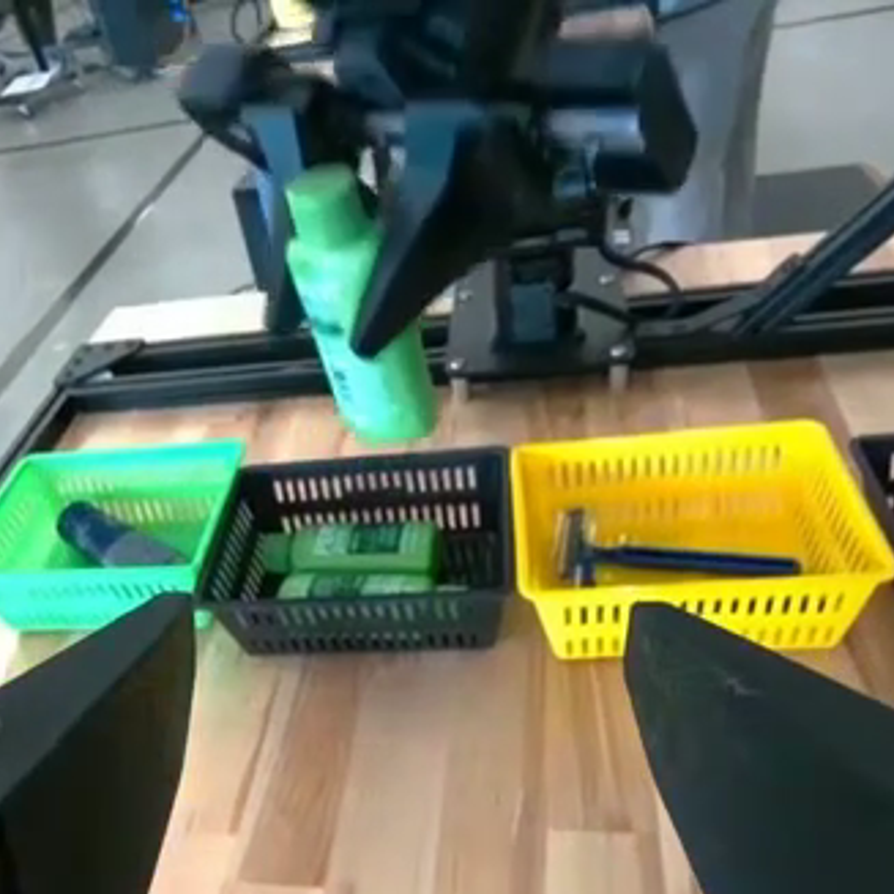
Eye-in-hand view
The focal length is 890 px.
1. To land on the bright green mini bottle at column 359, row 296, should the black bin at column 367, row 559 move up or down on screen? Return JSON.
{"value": "up"}
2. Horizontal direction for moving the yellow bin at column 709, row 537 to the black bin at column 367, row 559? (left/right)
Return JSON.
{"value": "left"}
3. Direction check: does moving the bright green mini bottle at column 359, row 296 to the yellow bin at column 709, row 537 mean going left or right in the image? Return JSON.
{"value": "right"}
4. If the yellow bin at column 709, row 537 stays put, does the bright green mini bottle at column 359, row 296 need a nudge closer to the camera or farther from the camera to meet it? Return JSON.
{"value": "farther"}
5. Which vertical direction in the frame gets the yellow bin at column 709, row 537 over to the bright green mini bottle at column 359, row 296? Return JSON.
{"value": "up"}
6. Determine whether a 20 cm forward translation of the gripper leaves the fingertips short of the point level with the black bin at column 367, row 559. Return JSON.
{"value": true}
